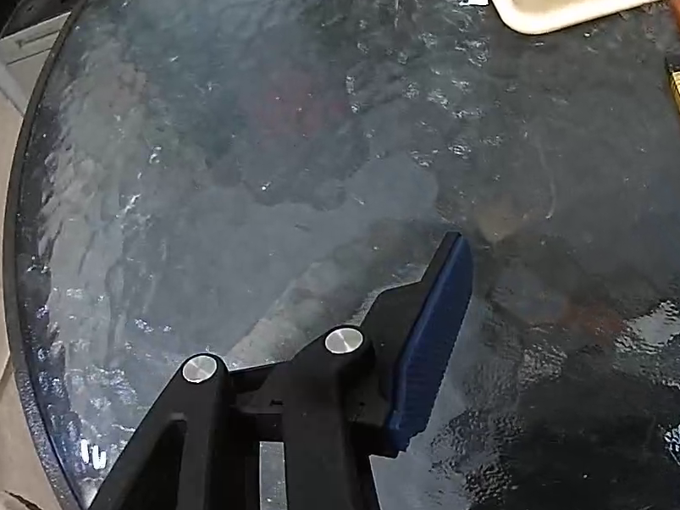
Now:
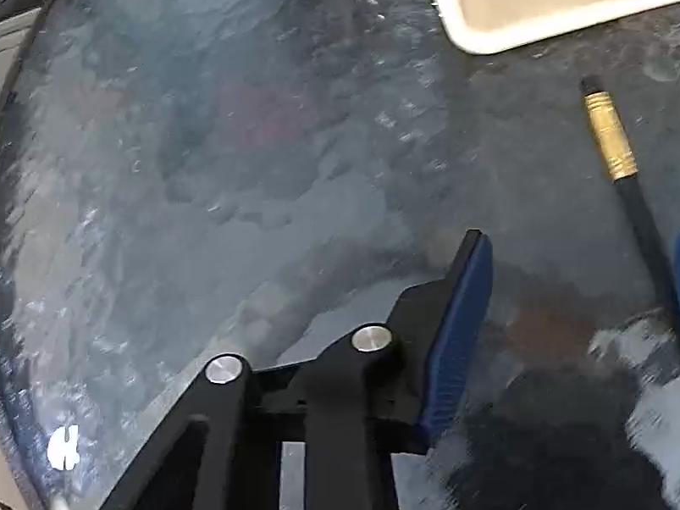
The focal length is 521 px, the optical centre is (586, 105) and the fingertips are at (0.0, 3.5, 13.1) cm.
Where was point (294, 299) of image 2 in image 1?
[347, 277]
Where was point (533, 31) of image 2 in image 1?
[583, 12]
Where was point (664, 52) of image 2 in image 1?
out of view
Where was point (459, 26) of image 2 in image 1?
[509, 8]
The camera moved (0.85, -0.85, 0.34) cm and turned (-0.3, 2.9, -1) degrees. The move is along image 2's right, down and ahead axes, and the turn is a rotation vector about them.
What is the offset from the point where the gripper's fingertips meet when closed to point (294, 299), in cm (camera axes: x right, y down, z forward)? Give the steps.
Same point in image 1: (347, 277)
Lens distortion: too large to triangulate
Depth by eye ~ 12.6 cm
Right of the camera ~ -8.5 cm
Down from the camera ~ 5.6 cm
From the fingertips = (right, down, depth) - fingertips = (-8.5, 5.6, 12.6) - (0.0, 3.5, 13.1) = (-8.5, 2.1, -0.5) cm
If I closed now, would that point be between the fingertips? no
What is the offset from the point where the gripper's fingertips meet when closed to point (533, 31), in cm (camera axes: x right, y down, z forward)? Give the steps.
Same point in image 1: (583, 12)
Lens distortion: small
Without the rotation = (583, 12) rotated by (0.3, -2.9, 1) degrees = (558, 9)
Parallax in x = 558 - 533 = 25 px
Pixels from centre = 558 - 586 = -28 px
Depth = (focal length * move right - pixels from centre * move ahead) / parallax = (521 * 0.85 - (-28) * 0.34) / 25 = (442.85 - (-9.52)) / 25 = 452.37 / 25 = 18.1 cm
Right of the camera = (x - centre x) * depth / focal length = (533 - 586) * 18.1 / 521 = -1.8 cm
Down from the camera = (y - centre y) * depth / focal length = (31 - 105) * 18.1 / 521 = -2.6 cm
From the fingertips = (right, down, depth) - fingertips = (-1.8, -2.6, 18.1) - (0.0, 3.5, 13.1) = (-1.8, -6.1, 5.0) cm
If I closed now, would that point be between the fingertips? no
